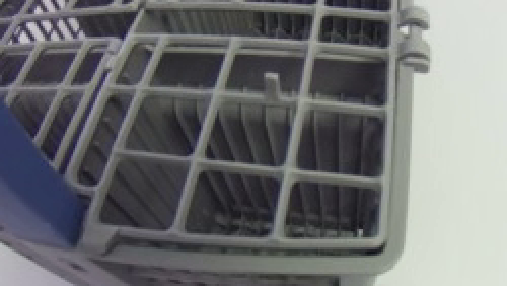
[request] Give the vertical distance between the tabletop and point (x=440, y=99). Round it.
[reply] It's 0 cm up.
